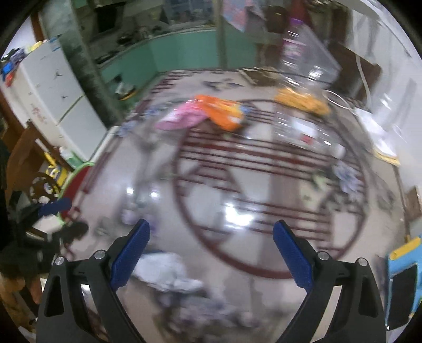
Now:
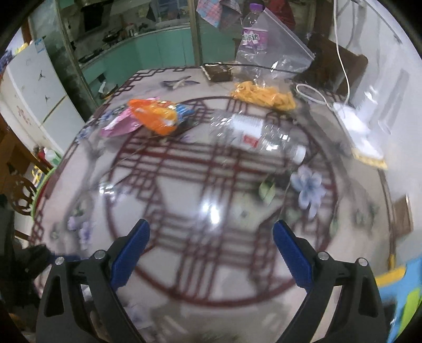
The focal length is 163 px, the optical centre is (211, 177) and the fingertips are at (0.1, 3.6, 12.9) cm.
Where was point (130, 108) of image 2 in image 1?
[197, 102]
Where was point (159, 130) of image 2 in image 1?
[226, 126]
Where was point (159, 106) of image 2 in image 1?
[224, 103]
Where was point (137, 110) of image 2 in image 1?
[210, 104]
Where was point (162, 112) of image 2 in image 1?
[229, 109]
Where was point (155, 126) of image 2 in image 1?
[224, 122]
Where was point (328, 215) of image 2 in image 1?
[361, 199]
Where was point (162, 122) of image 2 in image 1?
[229, 118]
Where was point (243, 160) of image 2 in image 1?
[298, 155]
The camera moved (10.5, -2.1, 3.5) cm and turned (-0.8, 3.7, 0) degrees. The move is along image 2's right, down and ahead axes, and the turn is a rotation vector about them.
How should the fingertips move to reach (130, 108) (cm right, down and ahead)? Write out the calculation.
Same point in image 1: (197, 102)
Lens distortion: too large to triangulate
Depth by eye: about 24.6 cm
Right of the camera: about -14.6 cm
Down from the camera: about -12.6 cm
Offset = (right, down, depth) - fingertips = (-14.6, -12.6, 24.6) - (0.1, 3.6, 12.9) = (-14.7, -16.2, 11.7) cm
If I closed now, would that point be between the fingertips? no
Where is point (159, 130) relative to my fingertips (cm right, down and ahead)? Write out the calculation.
Same point in image 1: (226, 126)
Lens distortion: too large to triangulate
Depth by eye: about 28.5 cm
Right of the camera: about -9.8 cm
Down from the camera: about -8.9 cm
Offset = (right, down, depth) - fingertips = (-9.8, -8.9, 28.5) - (0.1, 3.6, 12.9) = (-9.9, -12.5, 15.6) cm
If I closed now, would that point be between the fingertips? no
